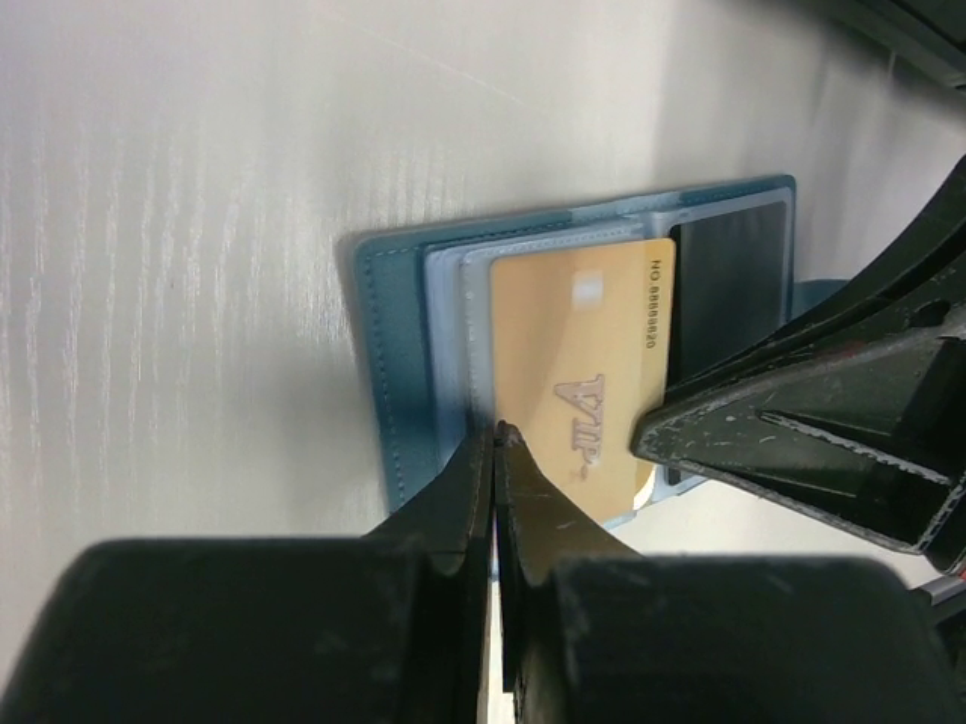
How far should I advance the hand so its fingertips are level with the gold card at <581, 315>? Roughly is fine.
3 cm
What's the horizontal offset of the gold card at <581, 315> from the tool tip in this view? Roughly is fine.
2 cm right
